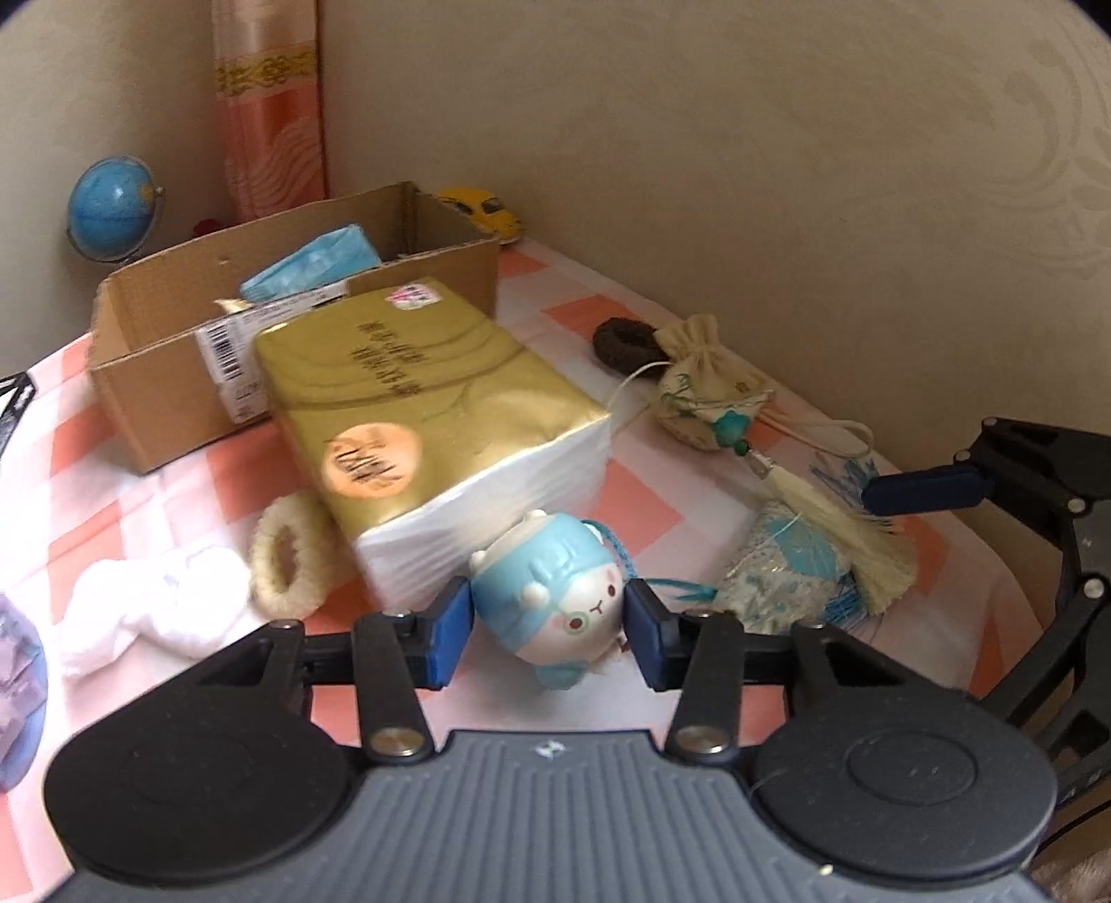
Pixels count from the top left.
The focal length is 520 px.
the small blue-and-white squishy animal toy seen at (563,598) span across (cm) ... 4.6
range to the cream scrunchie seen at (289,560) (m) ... 0.176
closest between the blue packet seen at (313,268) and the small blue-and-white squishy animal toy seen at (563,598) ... small blue-and-white squishy animal toy
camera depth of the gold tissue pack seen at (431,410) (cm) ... 16.5
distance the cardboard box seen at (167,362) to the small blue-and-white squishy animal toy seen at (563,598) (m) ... 0.199
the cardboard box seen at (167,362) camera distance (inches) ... 7.2
